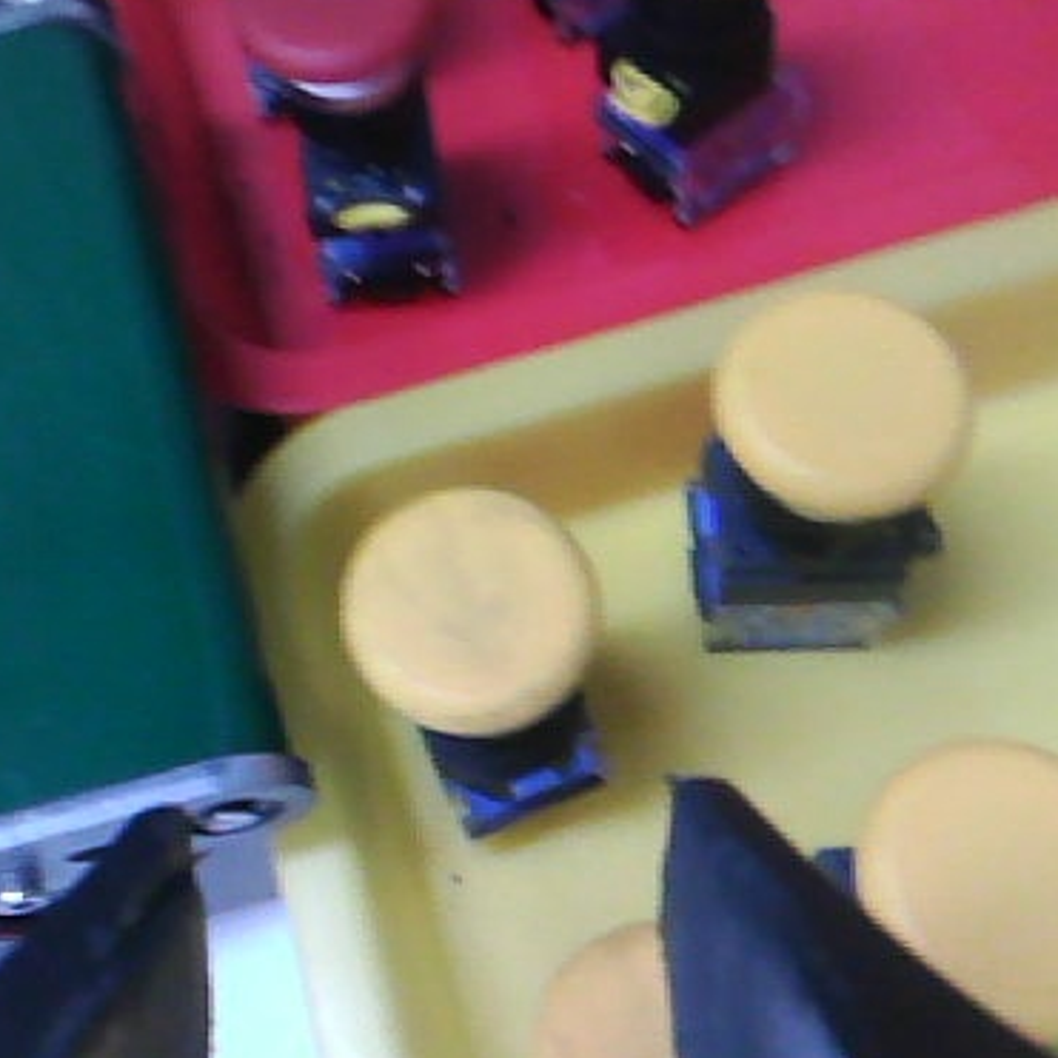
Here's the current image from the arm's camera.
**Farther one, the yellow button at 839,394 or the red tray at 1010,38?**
The red tray

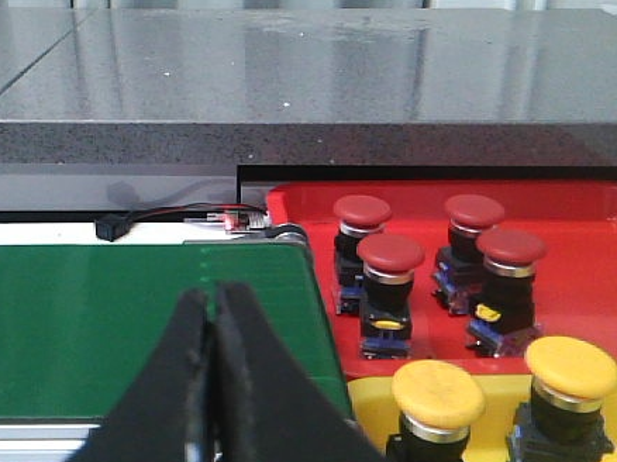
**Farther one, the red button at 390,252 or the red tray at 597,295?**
The red tray

